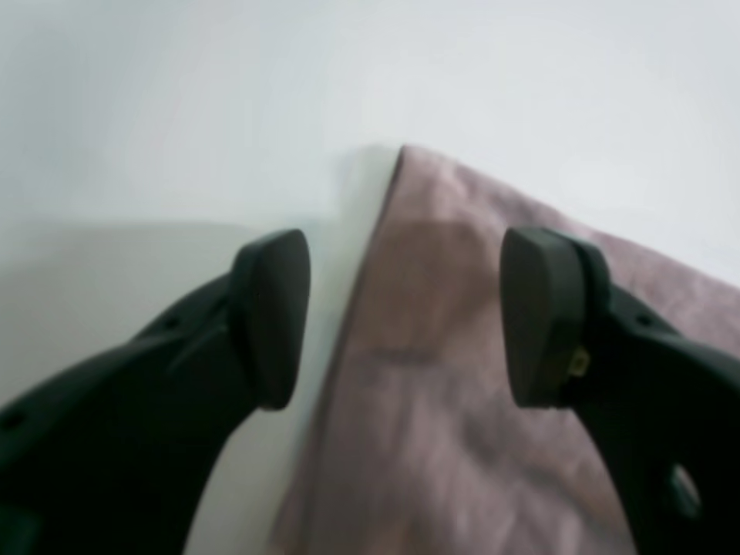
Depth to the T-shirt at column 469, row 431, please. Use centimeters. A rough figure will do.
Estimated at 13 cm.
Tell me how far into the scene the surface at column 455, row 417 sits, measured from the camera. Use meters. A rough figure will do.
I'd say 0.13 m.
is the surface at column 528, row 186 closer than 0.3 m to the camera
yes
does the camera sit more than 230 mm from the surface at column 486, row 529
no
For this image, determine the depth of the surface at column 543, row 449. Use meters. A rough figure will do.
Roughly 0.13 m from the viewpoint.
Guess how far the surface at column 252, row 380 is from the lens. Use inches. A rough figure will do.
Its depth is about 4 in.
